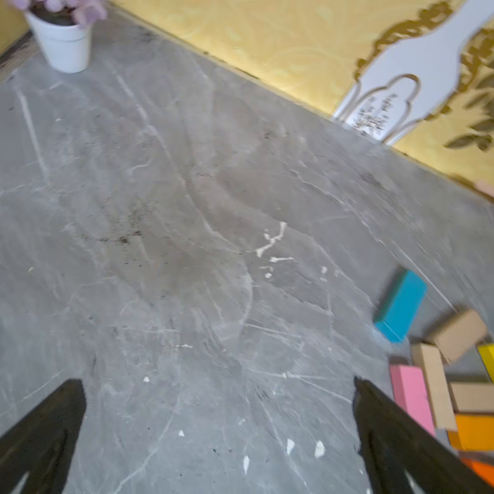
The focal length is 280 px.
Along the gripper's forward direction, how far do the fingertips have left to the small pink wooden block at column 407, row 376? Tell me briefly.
Around 134 millimetres forward.

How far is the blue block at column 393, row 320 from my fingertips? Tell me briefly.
299 millimetres.

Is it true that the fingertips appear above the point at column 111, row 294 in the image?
No.

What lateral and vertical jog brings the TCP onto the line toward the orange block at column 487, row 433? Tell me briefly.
It needs 284 millimetres to the right and 210 millimetres down.

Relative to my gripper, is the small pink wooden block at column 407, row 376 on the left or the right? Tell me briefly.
Right, judging by the image.

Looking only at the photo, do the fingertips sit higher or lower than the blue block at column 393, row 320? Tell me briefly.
In the photo, the fingertips appear lower than the blue block at column 393, row 320.

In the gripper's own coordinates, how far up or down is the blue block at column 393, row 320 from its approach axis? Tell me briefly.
You'd move 129 millimetres down.

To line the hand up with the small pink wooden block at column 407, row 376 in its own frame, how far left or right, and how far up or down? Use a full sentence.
The gripper should go 202 millimetres to the right and 162 millimetres down.

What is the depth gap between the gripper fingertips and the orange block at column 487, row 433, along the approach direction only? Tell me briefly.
108 millimetres or so.

